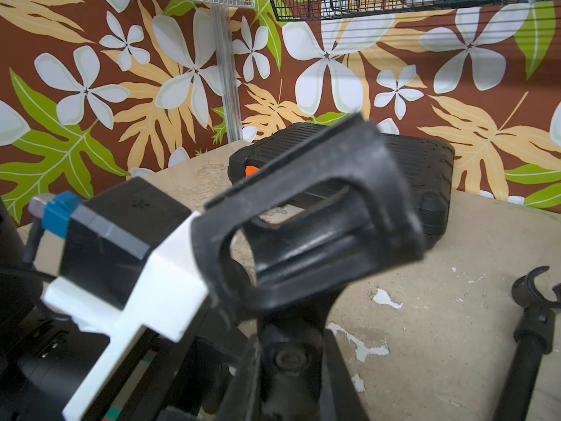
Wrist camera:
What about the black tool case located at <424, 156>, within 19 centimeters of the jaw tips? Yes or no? No
